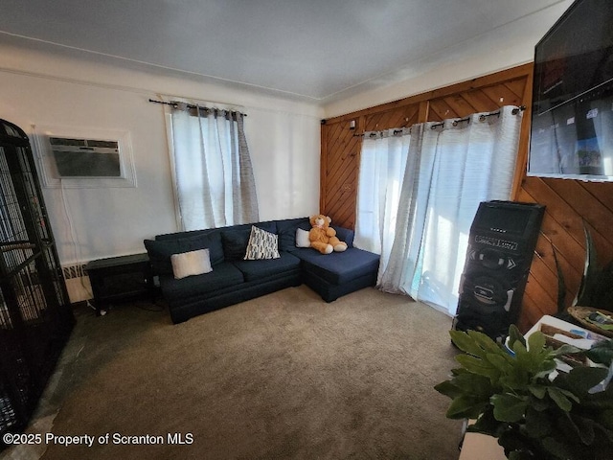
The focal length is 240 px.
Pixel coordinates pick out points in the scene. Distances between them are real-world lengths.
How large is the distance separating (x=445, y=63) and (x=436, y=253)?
197 cm

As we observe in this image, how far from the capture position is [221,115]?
3.19 metres

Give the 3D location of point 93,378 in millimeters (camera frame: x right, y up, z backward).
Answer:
(-1617, -1123, -1839)

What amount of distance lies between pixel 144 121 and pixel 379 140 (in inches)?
115

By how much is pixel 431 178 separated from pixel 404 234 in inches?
28.0

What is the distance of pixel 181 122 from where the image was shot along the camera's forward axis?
300 centimetres

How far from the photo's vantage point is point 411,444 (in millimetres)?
1417

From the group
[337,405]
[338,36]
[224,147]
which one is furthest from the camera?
[224,147]

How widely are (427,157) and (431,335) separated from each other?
1.88 m

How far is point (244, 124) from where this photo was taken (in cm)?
344

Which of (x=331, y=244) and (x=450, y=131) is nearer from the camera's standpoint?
(x=450, y=131)

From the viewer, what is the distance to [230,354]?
2107 mm

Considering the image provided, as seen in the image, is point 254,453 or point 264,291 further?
point 264,291

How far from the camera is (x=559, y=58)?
52.4 inches

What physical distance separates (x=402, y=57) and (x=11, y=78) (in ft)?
12.0

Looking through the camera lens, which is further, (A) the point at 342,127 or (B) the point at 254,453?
(A) the point at 342,127

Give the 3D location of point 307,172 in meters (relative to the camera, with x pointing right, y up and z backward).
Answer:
(0.02, 1.01, -4.21)

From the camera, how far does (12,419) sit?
1.44m

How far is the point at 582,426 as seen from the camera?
44 centimetres

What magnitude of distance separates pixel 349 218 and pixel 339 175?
722 millimetres

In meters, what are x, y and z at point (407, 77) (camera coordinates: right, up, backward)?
(1.16, 1.76, -2.79)

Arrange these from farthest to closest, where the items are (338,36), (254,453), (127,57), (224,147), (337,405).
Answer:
(224,147), (127,57), (338,36), (337,405), (254,453)

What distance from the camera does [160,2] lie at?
1.59 metres
